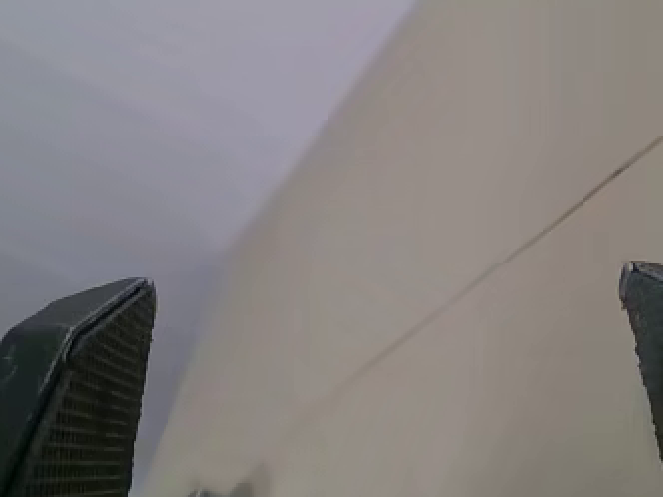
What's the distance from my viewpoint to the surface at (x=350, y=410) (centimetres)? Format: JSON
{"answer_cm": 35.5}

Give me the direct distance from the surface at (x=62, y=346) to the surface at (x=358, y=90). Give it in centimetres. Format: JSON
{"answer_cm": 56.5}

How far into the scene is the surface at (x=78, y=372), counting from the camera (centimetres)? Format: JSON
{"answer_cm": 7.3}

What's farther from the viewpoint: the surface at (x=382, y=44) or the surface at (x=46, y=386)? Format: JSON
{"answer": "surface at (x=382, y=44)"}

